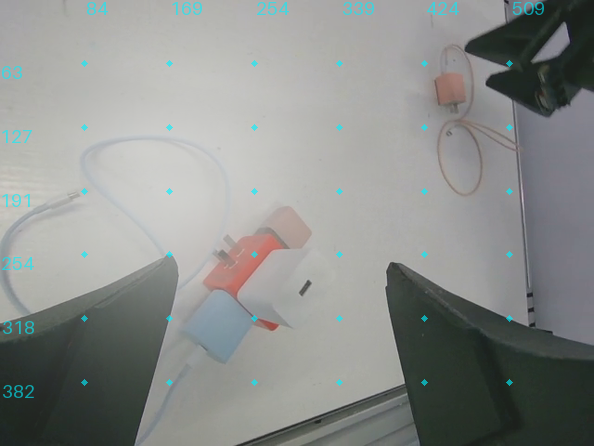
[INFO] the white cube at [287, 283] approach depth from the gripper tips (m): 0.046
